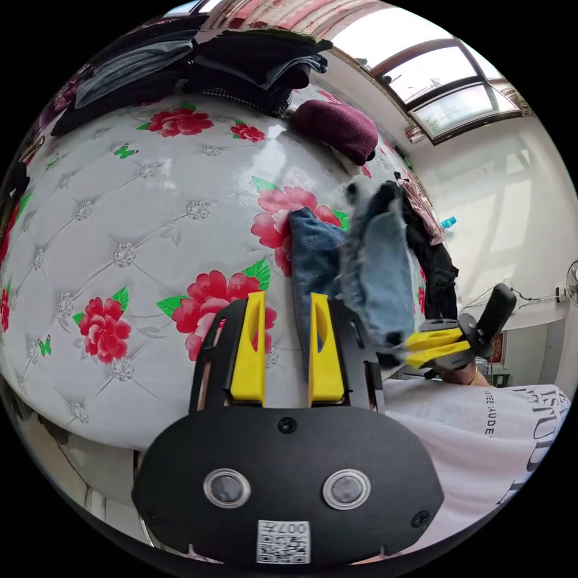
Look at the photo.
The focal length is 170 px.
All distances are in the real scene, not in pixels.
What is the Euclidean distance between point (235, 262) and point (312, 220)? No need to be exact.
Approximately 126 millimetres.

What is the true 3D distance from point (298, 275) to point (208, 269)? No need to be exact.
roughly 119 millimetres

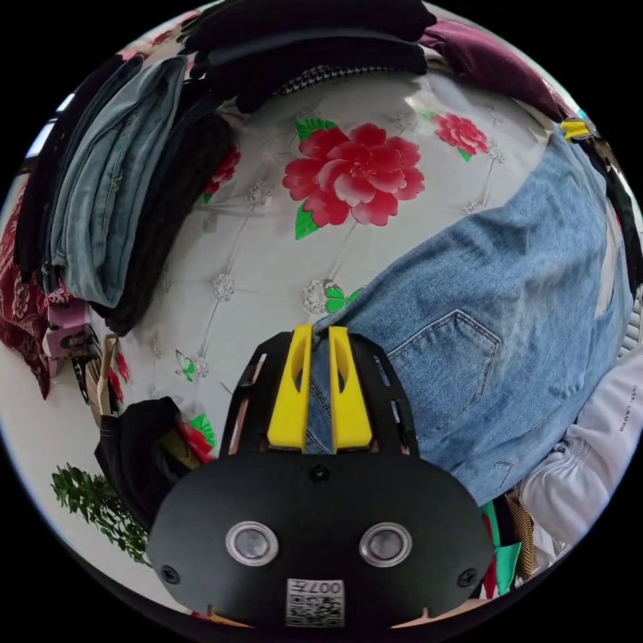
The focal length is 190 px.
What is the Euclidean distance between point (422, 173) and point (452, 268)? No need to be exact.
Approximately 99 millimetres.

What is the true 3D distance from point (305, 157) to point (255, 291)? No need to be exact.
roughly 151 millimetres

